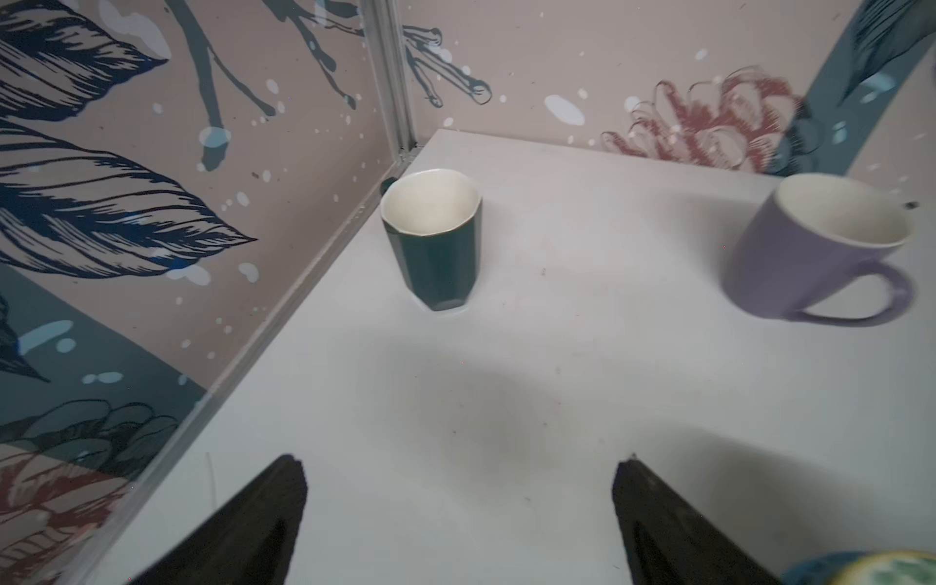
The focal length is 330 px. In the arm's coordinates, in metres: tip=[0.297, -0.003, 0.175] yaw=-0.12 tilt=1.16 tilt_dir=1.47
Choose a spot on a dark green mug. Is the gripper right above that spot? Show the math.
Dark green mug: pixel (433, 243)
Where the gripper would land: (476, 532)
Gap right in the picture: about -0.026 m
Gap up in the picture: about 0.162 m
Picture right, in the arm's axes = (cos(yaw), sin(yaw)) = (cos(-0.12), sin(-0.12)) = (0.993, -0.120)
Picture up, in the arm's axes = (-sin(yaw), cos(yaw)) = (0.120, 0.993)
Move = gap right * picture right + gap up * picture up = -0.026 * (0.993, -0.120) + 0.162 * (0.120, 0.993) = (-0.006, 0.164) m
New position = tip + move = (0.297, -0.003) + (-0.006, 0.164) = (0.291, 0.161) m
Distance to move = sqrt((-0.006)^2 + 0.164^2) = 0.164 m
Lined up (within 0.02 m)? 0.164 >= 0.02, so no
